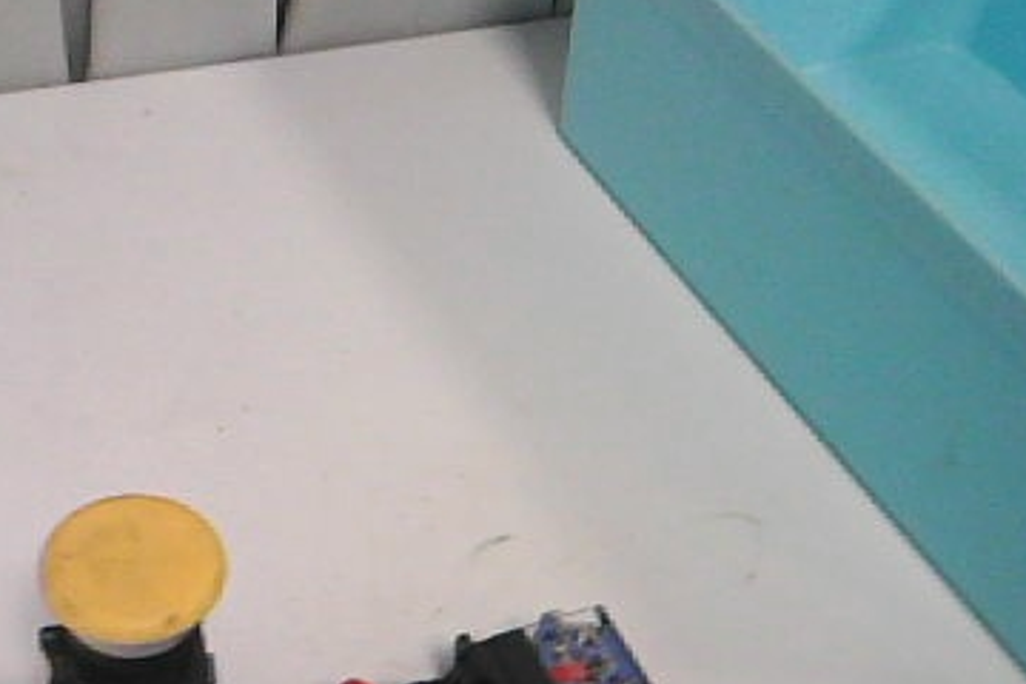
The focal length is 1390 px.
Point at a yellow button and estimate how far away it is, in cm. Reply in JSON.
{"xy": [129, 565], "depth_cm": 28.2}
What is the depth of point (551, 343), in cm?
45.6
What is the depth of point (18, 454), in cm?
38.6
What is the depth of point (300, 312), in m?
0.442
